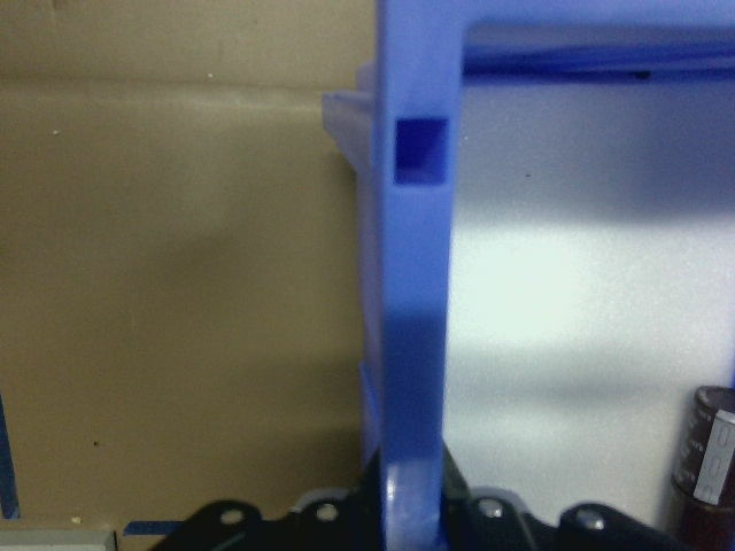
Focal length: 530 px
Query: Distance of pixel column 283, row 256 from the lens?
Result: About 10.5 in.
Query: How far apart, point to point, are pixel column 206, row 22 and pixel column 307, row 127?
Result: About 2.5 in.
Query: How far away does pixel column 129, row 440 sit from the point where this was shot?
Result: About 11.3 in.
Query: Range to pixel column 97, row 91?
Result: About 9.5 in.
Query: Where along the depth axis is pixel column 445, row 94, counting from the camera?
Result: About 3.4 in.
